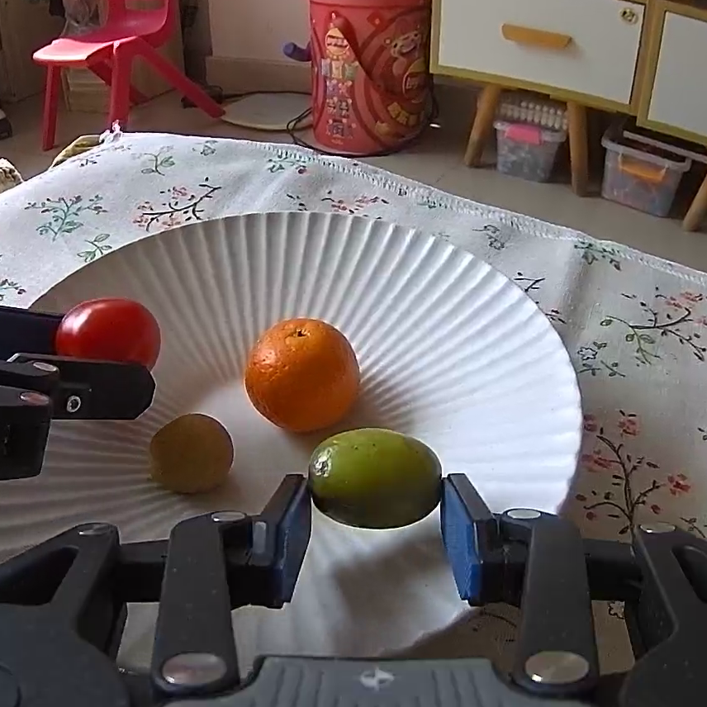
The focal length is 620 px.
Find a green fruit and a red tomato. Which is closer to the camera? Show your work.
Green fruit: at (377, 479), depth ≈ 13.6 cm
Red tomato: at (115, 330), depth ≈ 18.8 cm
Comparison: 13.6 < 18.8
Answer: green fruit
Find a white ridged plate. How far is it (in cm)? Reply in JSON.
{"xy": [463, 367], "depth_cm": 22.3}
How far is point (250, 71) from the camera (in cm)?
152.0
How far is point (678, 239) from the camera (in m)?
1.006
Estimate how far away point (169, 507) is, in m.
0.190
